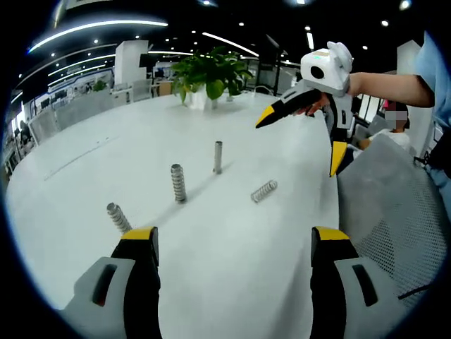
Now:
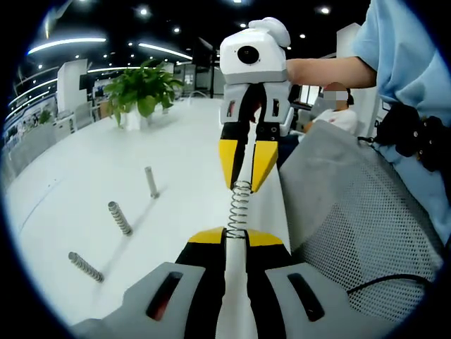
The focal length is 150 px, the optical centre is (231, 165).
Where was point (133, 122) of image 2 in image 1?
[198, 102]
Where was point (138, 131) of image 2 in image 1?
[202, 112]
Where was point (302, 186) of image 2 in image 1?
[358, 195]
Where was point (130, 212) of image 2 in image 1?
[187, 181]
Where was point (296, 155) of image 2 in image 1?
[356, 164]
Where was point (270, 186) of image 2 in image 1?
[329, 188]
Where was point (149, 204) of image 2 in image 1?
[209, 178]
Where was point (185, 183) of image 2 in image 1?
[249, 167]
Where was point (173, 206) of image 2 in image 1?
[235, 185]
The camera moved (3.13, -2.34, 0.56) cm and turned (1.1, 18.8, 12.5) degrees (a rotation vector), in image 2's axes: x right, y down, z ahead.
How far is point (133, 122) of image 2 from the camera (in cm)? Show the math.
Match in image 1: (198, 102)
Lens distortion: too large to triangulate
Depth ≈ 53.4 cm
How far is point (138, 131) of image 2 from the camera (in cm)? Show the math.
Match in image 1: (202, 112)
Lens distortion: too large to triangulate
Depth ≈ 52.7 cm
